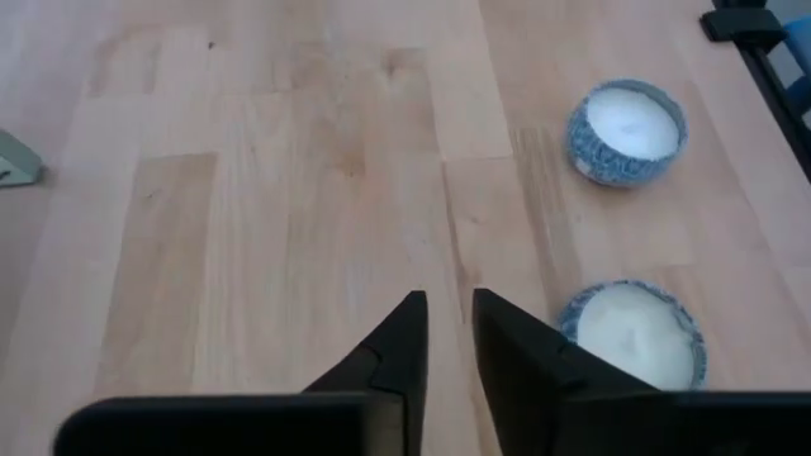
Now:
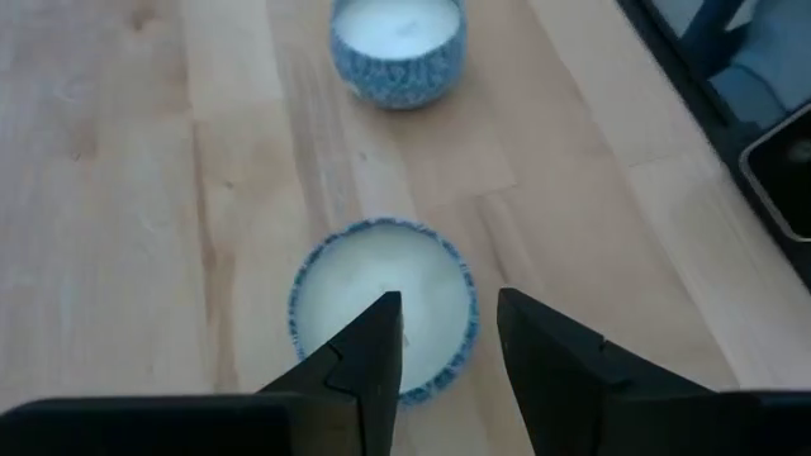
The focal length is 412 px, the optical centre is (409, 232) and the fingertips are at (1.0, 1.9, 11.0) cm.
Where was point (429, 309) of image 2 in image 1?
[657, 355]
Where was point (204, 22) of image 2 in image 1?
[445, 78]
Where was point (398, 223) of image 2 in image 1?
[633, 284]
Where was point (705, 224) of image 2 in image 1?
out of view
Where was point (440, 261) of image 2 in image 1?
[666, 318]
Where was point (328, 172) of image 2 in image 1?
[552, 226]
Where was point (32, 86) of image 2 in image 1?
[308, 107]
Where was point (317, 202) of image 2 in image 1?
[544, 248]
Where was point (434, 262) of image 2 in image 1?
[661, 318]
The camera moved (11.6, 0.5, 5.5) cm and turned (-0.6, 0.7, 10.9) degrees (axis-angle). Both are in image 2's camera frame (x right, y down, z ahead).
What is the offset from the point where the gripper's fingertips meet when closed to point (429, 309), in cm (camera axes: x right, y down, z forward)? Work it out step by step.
In image 1: (657, 355)
Lens distortion: small
Corrected for the turn = (657, 355) rotated by (0.6, -0.7, -10.9) degrees = (668, 301)
Shift in x = 668 - 429 = 239 px
Pixels from centre = 668 - 409 = 259 px
Depth = (focal length · move right - pixels from centre · move ahead) / shift = (412 · 11.6 - 259 · 5.5) / 239 = (4779.2 - 1424.5) / 239 = 3354.7 / 239 = 14.0 cm
Right of the camera = (x - centre x) · depth / focal length = (429 - 409) · 14.0 / 412 = 0.7 cm
Down from the camera = (y - centre y) · depth / focal length = (309 - 232) · 14.0 / 412 = 2.6 cm
Offset = (right, down, depth) - fingertips = (0.7, 2.6, 14.0) - (1.0, 1.9, 11.0) = (-0.3, 0.7, 3.0) cm
Between the fingers? no
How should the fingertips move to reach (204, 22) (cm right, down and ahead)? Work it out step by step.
In image 1: (445, 78)
Lens distortion: small
Corrected for the turn = (445, 78) rotated by (0.6, -0.7, -10.9) degrees = (410, 70)
Shift in x = 410 - 204 = 206 px
Pixels from centre = 410 - 409 = 1 px
Depth = (focal length · move right - pixels from centre · move ahead) / shift = (412 · 11.6 - 1 · 5.5) / 206 = (4779.2 - 5.5) / 206 = 4773.7 / 206 = 23.2 cm
Right of the camera ≈ -11.7 cm
Down from the camera ≈ -12.0 cm
Offset = (right, down, depth) - fingertips = (-11.7, -12.0, 23.2) - (1.0, 1.9, 11.0) = (-12.7, -13.9, 12.2) cm
Between the fingers? no
